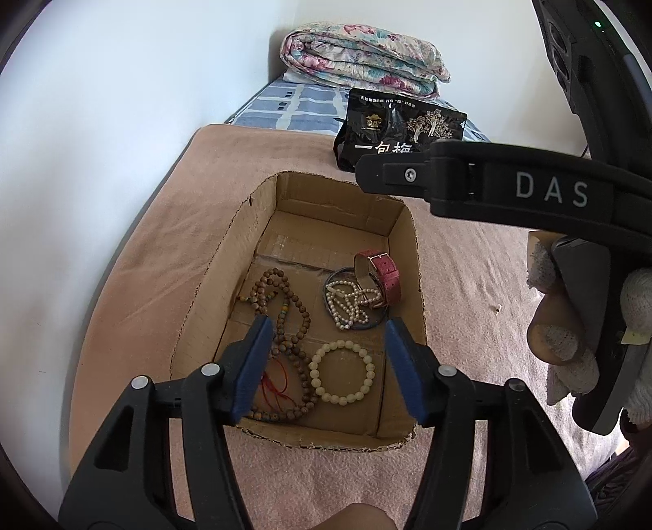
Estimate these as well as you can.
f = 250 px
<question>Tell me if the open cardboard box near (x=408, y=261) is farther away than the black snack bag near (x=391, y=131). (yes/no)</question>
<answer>No</answer>
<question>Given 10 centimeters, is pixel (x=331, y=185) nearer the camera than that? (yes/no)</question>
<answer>No</answer>
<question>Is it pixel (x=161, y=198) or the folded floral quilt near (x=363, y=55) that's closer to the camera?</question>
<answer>Pixel (x=161, y=198)</answer>
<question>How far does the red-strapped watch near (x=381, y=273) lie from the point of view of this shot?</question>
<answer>21.6 centimeters</answer>
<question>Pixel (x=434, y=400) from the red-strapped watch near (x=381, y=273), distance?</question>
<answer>15.4 centimeters</answer>
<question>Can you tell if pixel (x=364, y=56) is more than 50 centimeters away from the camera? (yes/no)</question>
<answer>Yes</answer>
